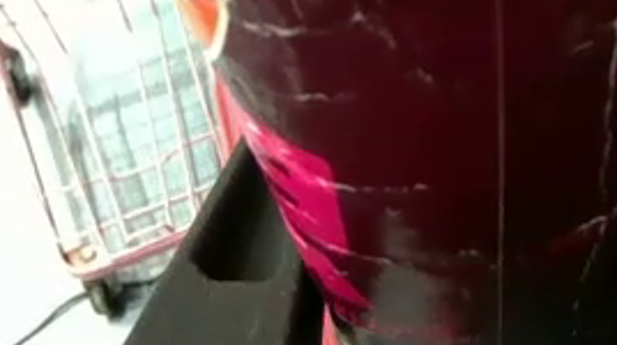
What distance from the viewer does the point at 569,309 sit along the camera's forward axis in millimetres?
83

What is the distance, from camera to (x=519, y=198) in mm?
67

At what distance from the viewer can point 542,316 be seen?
0.082 m

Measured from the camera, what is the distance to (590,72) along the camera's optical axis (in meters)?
0.055

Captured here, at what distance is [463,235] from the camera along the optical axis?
0.071 metres

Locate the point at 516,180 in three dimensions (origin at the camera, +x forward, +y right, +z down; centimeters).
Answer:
(6.5, 1.8, 0.1)

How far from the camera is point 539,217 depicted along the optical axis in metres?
0.069

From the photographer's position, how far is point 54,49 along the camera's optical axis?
1.446 metres

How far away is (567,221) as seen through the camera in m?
0.070

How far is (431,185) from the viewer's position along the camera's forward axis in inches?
2.57
